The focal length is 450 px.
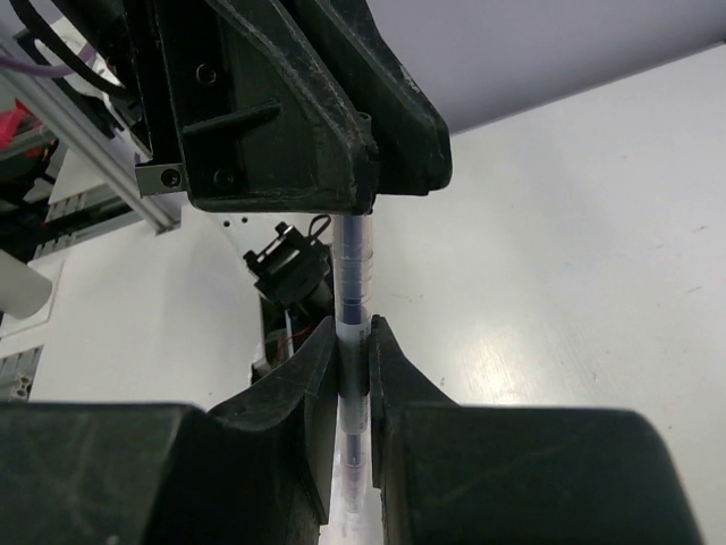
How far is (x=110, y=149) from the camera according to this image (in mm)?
672

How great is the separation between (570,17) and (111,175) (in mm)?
738

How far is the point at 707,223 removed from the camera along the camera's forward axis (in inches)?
20.75

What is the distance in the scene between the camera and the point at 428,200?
0.662 meters

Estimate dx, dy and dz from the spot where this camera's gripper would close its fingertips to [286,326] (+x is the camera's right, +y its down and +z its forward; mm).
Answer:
(-111, 58, 454)

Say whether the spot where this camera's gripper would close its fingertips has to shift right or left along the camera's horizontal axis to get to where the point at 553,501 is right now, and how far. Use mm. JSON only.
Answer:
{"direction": "right", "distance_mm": 18}

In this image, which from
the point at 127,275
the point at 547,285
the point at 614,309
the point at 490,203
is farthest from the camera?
the point at 127,275

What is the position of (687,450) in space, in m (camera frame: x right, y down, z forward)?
(0.292, 0.168, 0.408)

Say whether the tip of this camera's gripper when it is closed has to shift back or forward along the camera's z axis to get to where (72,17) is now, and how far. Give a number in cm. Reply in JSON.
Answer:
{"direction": "forward", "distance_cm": 3.6}

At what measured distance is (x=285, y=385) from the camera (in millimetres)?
86

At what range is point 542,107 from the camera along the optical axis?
2.329 feet

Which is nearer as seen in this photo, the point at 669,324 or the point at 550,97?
the point at 669,324

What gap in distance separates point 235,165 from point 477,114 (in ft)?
2.310

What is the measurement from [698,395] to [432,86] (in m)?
0.544

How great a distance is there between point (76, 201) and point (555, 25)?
0.954 meters

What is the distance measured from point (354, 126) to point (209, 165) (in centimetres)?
6.5

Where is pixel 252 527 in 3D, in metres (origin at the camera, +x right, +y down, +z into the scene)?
(-0.012, 0.026, 0.045)

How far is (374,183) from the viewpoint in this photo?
0.088 m

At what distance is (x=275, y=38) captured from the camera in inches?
3.99

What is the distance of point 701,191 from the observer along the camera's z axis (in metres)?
0.553

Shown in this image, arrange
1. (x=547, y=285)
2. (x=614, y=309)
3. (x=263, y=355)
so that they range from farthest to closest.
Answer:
(x=263, y=355)
(x=547, y=285)
(x=614, y=309)

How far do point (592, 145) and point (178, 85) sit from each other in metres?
0.646

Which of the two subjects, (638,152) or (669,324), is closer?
(669,324)

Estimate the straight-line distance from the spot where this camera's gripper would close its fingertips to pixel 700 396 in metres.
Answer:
0.442

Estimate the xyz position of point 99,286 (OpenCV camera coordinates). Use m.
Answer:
(-0.462, 0.030, 0.745)

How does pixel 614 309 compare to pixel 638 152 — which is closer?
pixel 614 309

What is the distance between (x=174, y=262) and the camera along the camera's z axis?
0.728 m
